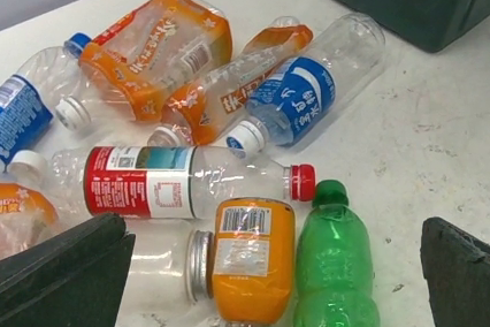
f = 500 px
- Is the green bottle seen at (337, 317) hovering to the left of the claw? Write 1 for yes and 0 for no.
= 0
- If the green bottle seen at (337, 317) were picked up and set down at the small orange bottle seen at (253, 274), which way would it have moved across the image: left or right?
= left
